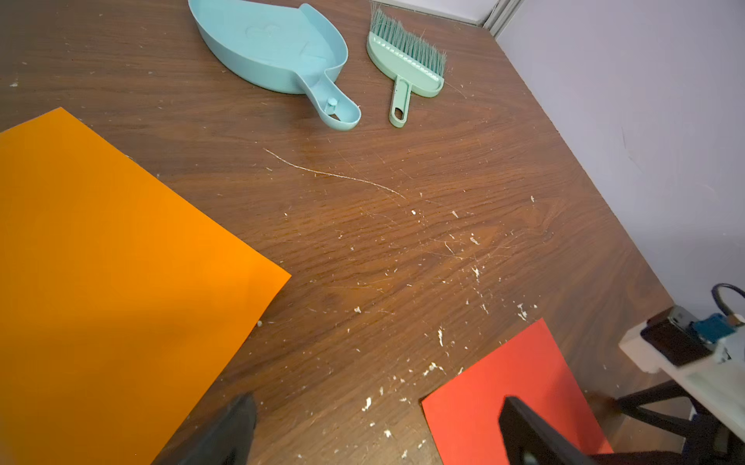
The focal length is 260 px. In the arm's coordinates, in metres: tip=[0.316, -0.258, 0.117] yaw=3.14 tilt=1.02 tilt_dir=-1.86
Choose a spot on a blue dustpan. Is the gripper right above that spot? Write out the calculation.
Blue dustpan: at (278, 43)
Spot straight below the gripper: (313, 401)
Offset right in the image ~ -0.074 m
Offset up in the image ~ 0.313 m
Image right, in the arm's axes = (cos(yaw), sin(yaw)) = (cos(3.14), sin(3.14)) = (-1.000, 0.002)
Image up, in the arm's axes = (-sin(yaw), cos(yaw)) = (-0.002, -1.000)
Move = offset right * image right + offset up * image up = -0.074 * (-1.000, 0.002) + 0.313 * (-0.002, -1.000) = (0.073, -0.313) m
Target = tip + move = (0.316, -0.258) + (0.073, -0.313) = (0.389, -0.571) m
Length of the move = sqrt(0.073**2 + (-0.313)**2) = 0.321 m
Lined up (within 0.02 m)? 0.321 >= 0.02, so no
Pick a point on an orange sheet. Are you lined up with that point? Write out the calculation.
Orange sheet: at (101, 262)
Spot straight below the gripper: (313, 401)
Offset right in the image ~ -0.135 m
Offset up in the image ~ 0.069 m
Image right, in the arm's axes = (cos(yaw), sin(yaw)) = (cos(3.14), sin(3.14)) = (-1.000, 0.002)
Image up, in the arm's axes = (-sin(yaw), cos(yaw)) = (-0.002, -1.000)
Move = offset right * image right + offset up * image up = -0.135 * (-1.000, 0.002) + 0.069 * (-0.002, -1.000) = (0.135, -0.069) m
Target = tip + move = (0.316, -0.258) + (0.135, -0.069) = (0.451, -0.327) m
Length of the move = sqrt(0.135**2 + (-0.069)**2) = 0.152 m
Lined up (within 0.02 m)? 0.152 >= 0.02, so no
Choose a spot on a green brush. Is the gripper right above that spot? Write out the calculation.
Green brush: at (406, 61)
Spot straight below the gripper: (313, 401)
Offset right in the image ~ 0.082 m
Offset up in the image ~ 0.386 m
Image right, in the arm's axes = (cos(yaw), sin(yaw)) = (cos(3.14), sin(3.14)) = (-1.000, 0.002)
Image up, in the arm's axes = (-sin(yaw), cos(yaw)) = (-0.002, -1.000)
Move = offset right * image right + offset up * image up = 0.082 * (-1.000, 0.002) + 0.386 * (-0.002, -1.000) = (-0.083, -0.386) m
Target = tip + move = (0.316, -0.258) + (-0.083, -0.386) = (0.233, -0.644) m
Length of the move = sqrt((-0.083)**2 + (-0.386)**2) = 0.395 m
Lined up (within 0.02 m)? 0.395 >= 0.02, so no
